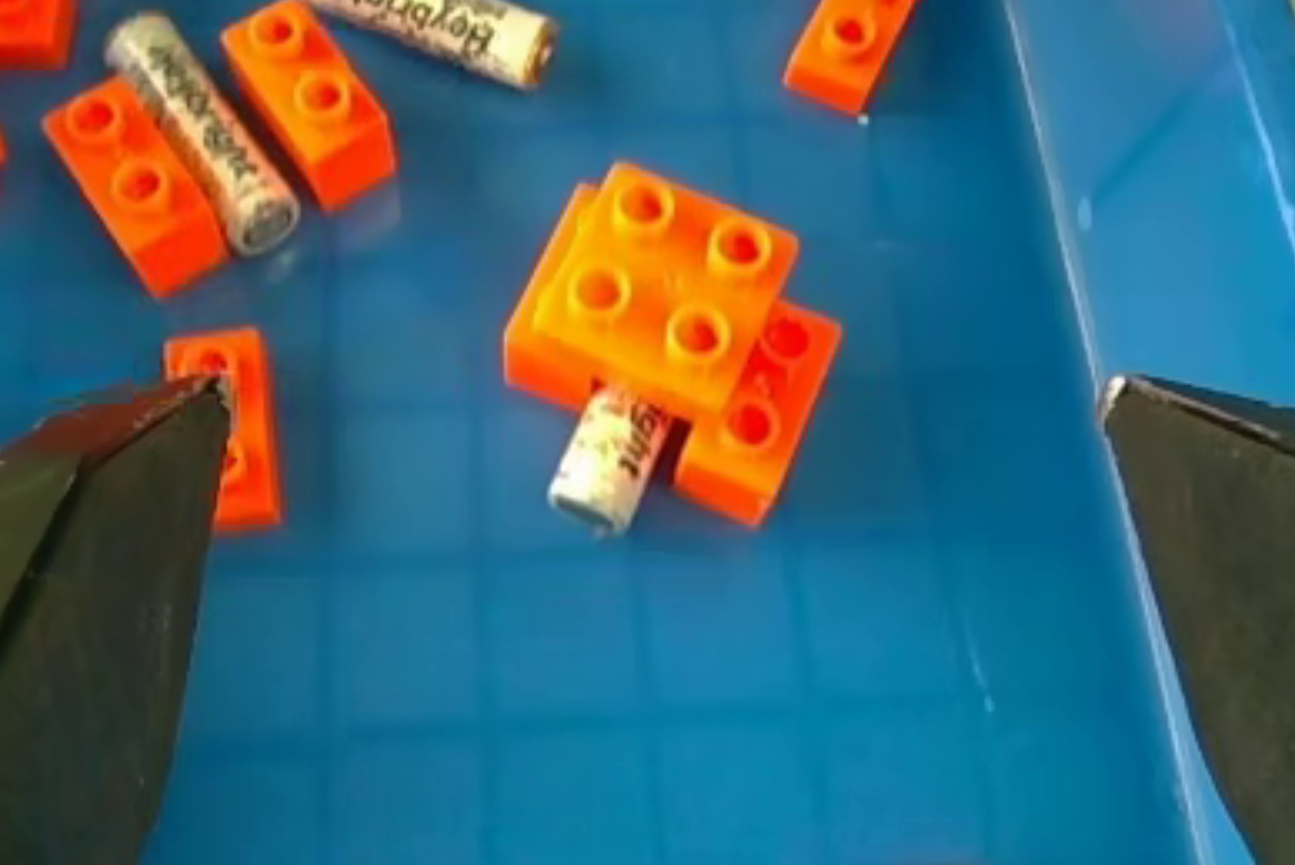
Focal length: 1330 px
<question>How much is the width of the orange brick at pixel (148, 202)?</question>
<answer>1.5 centimeters</answer>
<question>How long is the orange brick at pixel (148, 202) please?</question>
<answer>3.4 centimeters</answer>
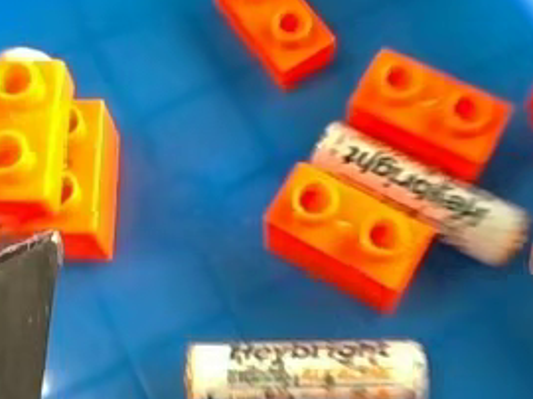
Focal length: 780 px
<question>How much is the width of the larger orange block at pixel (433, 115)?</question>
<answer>1.9 centimeters</answer>
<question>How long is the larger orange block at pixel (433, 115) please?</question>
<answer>3.2 centimeters</answer>
